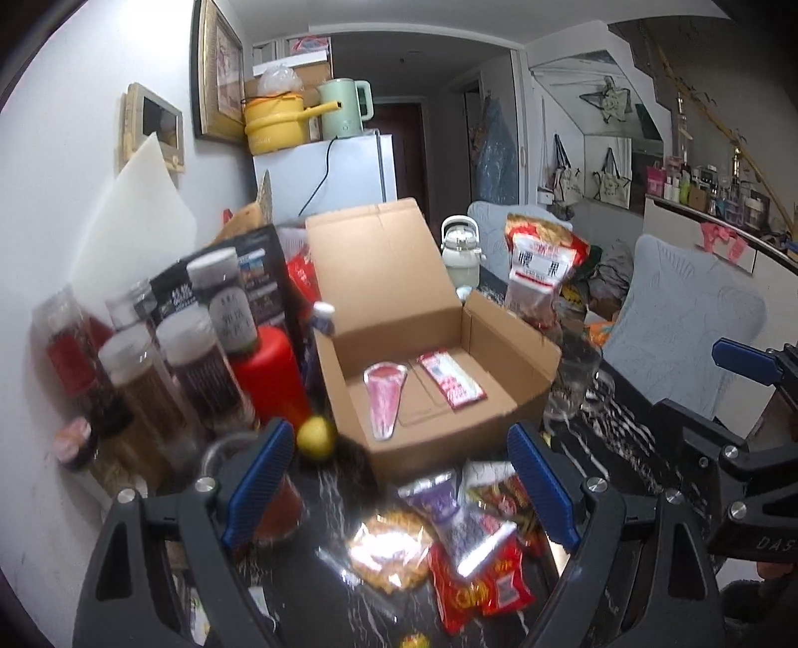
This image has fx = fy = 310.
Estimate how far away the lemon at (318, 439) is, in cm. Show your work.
Real span ≈ 5.6 cm
Edges: (301, 423), (333, 454)
Span in pixels = √((333 − 301)² + (454 − 423)²) = 45 px
Distance from the camera = focal length × real span / span in pixels = 310 × 5.6 / 45 = 38.6 cm
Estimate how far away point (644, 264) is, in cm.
61.8
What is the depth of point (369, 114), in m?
0.944
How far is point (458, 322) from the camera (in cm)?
54.4
